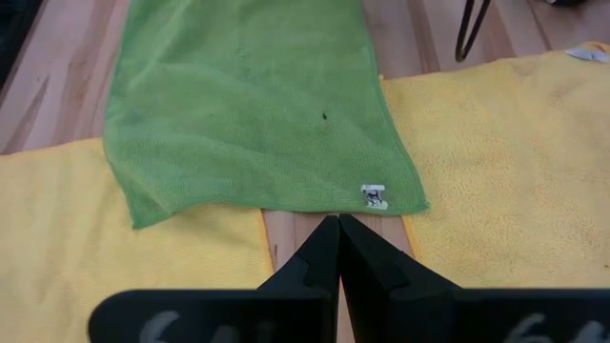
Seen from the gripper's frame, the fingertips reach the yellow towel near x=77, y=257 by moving 209 mm left, 102 mm down and 126 mm forward.
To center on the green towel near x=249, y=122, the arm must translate left.
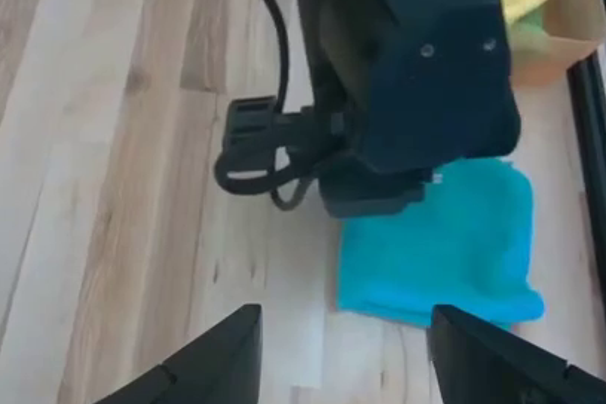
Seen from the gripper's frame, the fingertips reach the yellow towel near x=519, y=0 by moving 169 mm right, 102 mm up and 346 mm forward.
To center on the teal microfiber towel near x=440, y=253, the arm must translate right.
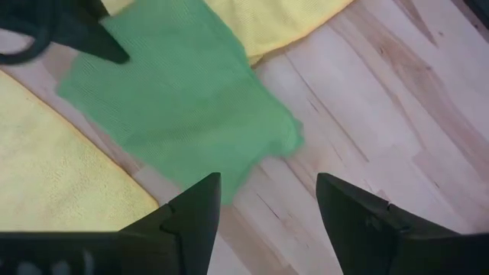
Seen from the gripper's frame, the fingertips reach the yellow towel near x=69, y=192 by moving 227 mm left, 111 mm down and 164 mm forward.
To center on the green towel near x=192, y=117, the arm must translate left.
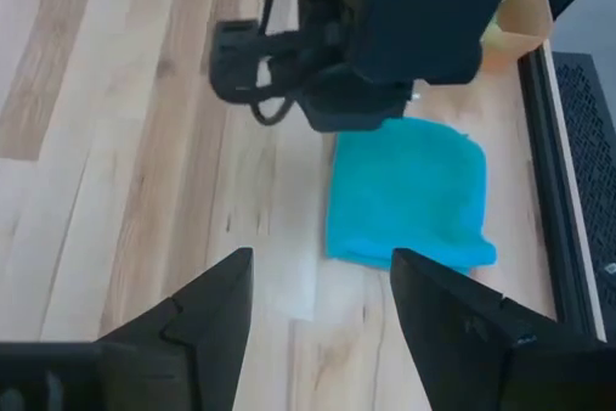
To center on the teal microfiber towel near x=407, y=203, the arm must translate right.
